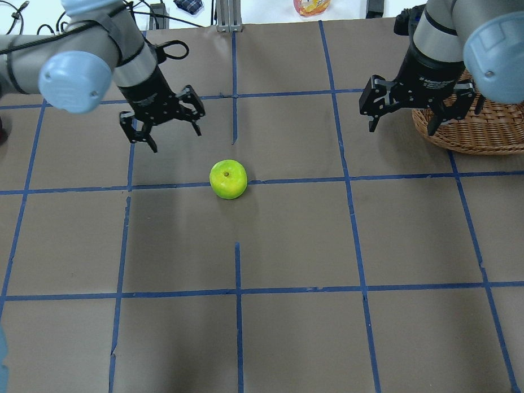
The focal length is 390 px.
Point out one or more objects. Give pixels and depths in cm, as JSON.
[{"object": "aluminium frame post", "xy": [228, 7], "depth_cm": 99.5}]
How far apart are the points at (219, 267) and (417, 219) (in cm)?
42.8
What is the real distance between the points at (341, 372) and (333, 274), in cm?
17.9
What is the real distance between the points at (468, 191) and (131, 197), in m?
0.731
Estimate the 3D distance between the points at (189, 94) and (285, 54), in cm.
45.6
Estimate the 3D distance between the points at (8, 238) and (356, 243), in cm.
74.7
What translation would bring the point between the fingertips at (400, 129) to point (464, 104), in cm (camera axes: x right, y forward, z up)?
5.5, -8.2, 2.2
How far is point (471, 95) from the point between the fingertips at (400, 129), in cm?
11.8
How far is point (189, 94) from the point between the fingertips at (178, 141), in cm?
12.1
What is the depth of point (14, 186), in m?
0.911
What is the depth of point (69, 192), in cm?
90.0
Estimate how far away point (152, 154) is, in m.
0.926
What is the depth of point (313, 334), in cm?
74.3
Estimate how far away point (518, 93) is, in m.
0.350
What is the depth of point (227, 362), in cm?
72.9
